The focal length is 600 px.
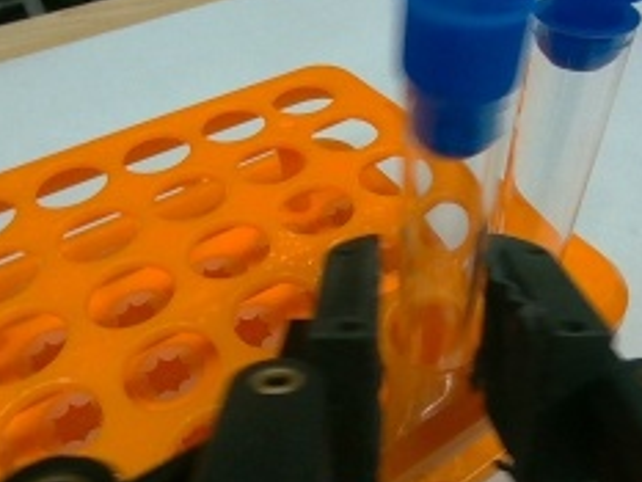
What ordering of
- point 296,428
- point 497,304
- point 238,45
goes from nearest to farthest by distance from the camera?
point 296,428, point 497,304, point 238,45

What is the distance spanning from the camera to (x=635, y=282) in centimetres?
17.9

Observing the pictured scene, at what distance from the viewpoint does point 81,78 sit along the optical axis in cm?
29.8

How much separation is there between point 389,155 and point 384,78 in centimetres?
13.1

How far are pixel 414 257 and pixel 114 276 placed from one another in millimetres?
79

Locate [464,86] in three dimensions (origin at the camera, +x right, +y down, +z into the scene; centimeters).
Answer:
(1.5, -1.6, 6.0)

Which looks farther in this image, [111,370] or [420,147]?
[111,370]

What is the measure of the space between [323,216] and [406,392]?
6.0cm

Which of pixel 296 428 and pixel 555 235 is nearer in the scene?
pixel 296 428

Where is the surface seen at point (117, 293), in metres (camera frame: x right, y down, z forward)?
(-0.043, 0.011, 0.132)

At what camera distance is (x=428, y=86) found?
0.203 ft

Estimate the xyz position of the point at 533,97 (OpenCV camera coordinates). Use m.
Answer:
(0.032, -0.022, 0.088)

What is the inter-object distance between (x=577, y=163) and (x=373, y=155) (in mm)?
77

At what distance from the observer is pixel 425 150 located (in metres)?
0.068

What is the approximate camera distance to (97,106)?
278 millimetres

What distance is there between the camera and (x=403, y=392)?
0.093 m

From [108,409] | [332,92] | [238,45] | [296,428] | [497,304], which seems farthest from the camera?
[238,45]

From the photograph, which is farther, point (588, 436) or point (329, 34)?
point (329, 34)

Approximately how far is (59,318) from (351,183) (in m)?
0.072

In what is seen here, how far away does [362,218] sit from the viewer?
140 mm

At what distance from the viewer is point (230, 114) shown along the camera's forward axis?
177mm

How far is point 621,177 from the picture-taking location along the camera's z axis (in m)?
0.215

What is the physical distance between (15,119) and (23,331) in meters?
0.180
